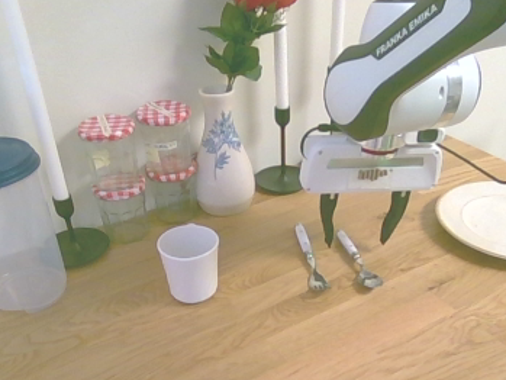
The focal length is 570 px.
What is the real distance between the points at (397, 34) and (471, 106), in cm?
15.6
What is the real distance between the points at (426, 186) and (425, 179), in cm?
1.3
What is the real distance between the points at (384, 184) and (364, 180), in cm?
3.2
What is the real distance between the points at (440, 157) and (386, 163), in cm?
7.4
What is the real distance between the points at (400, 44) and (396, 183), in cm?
29.8
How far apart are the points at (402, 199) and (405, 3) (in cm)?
27.6
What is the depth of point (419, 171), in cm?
80.2
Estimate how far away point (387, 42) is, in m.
0.539
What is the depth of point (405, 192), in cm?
82.7
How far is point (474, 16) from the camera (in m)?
0.459
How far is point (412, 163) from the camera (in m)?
0.794
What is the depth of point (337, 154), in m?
0.763
